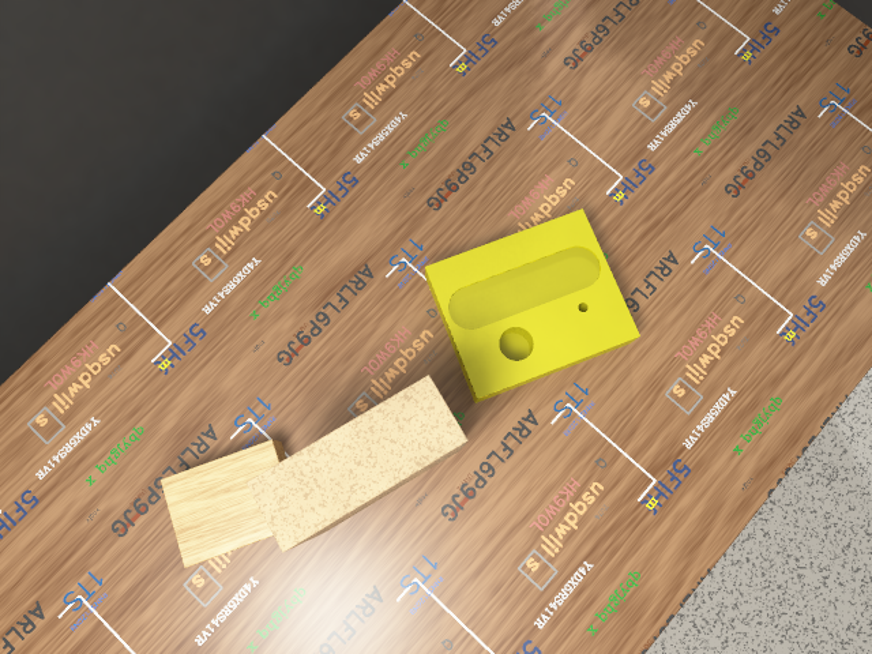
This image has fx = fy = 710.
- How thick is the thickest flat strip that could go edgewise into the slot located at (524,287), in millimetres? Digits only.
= 54
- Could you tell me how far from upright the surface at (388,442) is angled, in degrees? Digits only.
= 90
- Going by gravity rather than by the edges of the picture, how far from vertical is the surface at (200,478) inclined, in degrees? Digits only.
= 90
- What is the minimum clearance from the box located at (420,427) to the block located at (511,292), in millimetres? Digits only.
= 47
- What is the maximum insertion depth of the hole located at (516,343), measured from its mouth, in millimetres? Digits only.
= 38
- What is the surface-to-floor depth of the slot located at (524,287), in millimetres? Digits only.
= 6
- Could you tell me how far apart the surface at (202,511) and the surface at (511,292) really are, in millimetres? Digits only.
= 438
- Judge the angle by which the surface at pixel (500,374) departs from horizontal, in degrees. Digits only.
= 0
